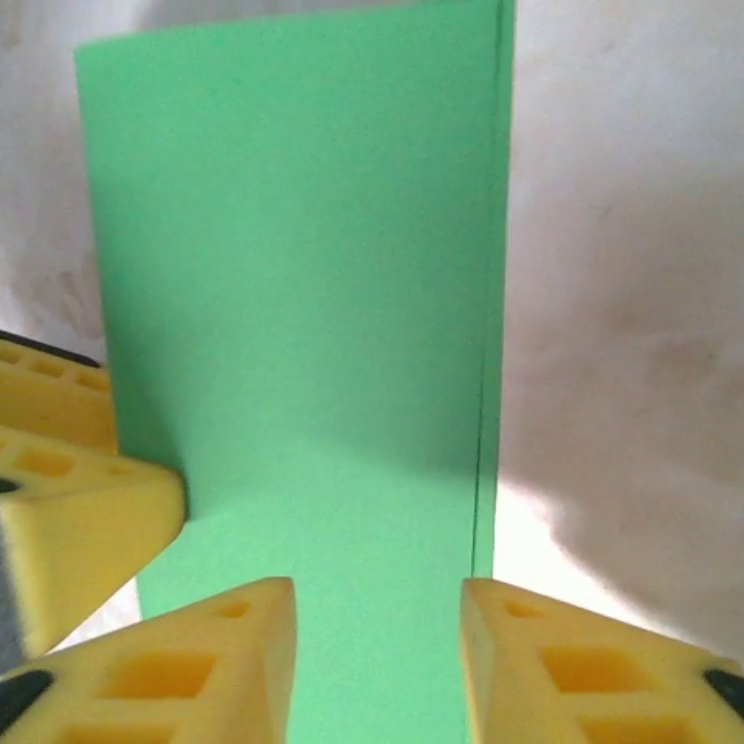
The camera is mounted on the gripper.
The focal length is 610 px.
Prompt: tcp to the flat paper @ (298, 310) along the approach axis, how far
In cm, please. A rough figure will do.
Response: 4

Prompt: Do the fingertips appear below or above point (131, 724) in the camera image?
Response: Above

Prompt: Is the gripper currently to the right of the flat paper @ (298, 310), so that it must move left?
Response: Yep

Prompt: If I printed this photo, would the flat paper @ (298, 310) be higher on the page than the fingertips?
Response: Yep

